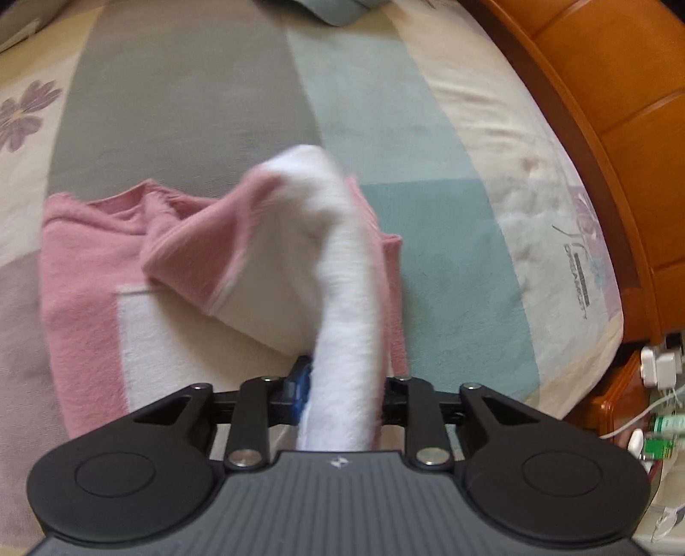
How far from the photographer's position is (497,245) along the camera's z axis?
29.6cm

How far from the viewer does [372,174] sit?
10.39 inches

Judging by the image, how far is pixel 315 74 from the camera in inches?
10.73

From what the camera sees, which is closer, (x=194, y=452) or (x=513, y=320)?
(x=194, y=452)

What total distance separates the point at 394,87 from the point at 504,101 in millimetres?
224

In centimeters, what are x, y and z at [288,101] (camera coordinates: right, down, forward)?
(-4.6, -17.1, 25.3)

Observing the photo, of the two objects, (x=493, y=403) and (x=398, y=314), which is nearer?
(x=493, y=403)

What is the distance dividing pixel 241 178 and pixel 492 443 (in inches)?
8.97

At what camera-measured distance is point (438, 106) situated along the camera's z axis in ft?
1.065

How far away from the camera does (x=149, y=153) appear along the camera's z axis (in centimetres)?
20.1

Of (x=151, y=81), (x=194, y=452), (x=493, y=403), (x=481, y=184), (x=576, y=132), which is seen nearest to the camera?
(x=194, y=452)

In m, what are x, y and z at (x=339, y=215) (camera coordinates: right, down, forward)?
(0.000, -0.030, 0.128)

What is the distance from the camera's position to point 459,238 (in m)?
0.280

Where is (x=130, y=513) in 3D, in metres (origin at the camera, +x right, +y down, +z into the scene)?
(-0.039, 0.042, 0.038)

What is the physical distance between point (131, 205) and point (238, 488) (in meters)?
0.205

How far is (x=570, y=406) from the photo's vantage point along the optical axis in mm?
307

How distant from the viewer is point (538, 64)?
419 mm

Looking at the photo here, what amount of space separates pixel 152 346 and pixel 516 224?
0.360 meters

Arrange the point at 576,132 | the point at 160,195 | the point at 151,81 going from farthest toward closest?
1. the point at 576,132
2. the point at 151,81
3. the point at 160,195

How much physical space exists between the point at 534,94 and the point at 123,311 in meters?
0.719

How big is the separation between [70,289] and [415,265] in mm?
254

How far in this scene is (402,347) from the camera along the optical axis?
0.224 metres

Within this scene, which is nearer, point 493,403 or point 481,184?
point 493,403
